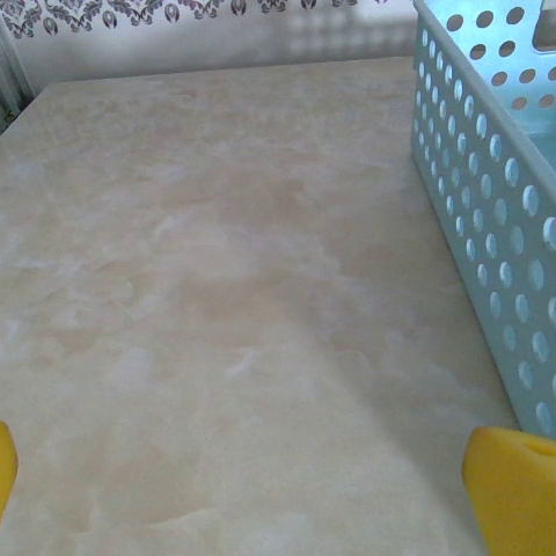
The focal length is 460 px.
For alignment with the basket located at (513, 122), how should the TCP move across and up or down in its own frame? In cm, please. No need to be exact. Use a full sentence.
To center the basket located at (513, 122) on the tool axis, the gripper moves 9 centimetres to the right and 5 centimetres up.

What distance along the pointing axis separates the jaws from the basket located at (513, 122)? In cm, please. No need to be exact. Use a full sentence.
The approach depth from the fingertips to the basket located at (513, 122) is about 8 centimetres.

